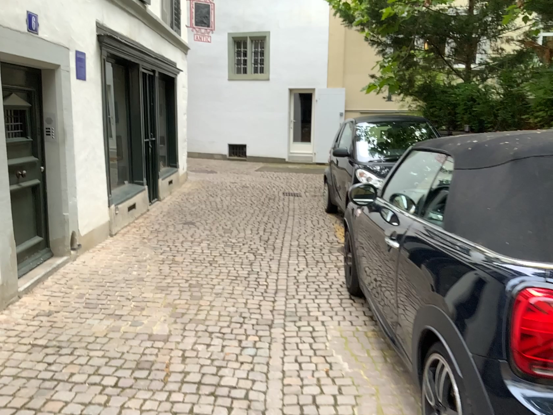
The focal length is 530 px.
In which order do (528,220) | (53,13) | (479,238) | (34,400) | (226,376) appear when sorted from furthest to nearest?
1. (53,13)
2. (226,376)
3. (34,400)
4. (479,238)
5. (528,220)

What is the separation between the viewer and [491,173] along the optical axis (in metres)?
2.29

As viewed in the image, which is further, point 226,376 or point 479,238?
point 226,376

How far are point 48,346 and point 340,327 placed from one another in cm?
202

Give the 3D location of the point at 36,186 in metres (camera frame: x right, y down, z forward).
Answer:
(-2.13, -0.19, 4.65)

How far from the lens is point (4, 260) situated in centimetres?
376

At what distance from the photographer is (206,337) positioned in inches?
144

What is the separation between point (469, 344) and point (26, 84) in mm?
4063

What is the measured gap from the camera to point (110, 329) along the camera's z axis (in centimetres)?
370

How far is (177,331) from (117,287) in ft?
3.81

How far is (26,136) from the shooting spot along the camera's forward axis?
4.43m

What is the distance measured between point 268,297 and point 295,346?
1.02 meters

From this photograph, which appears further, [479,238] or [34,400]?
[34,400]

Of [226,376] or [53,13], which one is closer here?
[226,376]

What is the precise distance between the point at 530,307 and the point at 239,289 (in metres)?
3.24

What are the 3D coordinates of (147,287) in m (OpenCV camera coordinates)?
(-1.15, 0.71, 4.67)

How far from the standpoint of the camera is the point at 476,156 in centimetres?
246

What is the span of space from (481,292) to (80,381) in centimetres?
221

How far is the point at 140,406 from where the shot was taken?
8.92ft

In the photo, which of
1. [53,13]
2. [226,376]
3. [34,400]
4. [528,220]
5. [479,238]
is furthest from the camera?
[53,13]

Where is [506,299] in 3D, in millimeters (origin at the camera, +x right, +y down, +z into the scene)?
(769, 309, 1788)

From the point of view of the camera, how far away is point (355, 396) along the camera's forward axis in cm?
290

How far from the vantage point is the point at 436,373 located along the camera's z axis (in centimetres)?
229
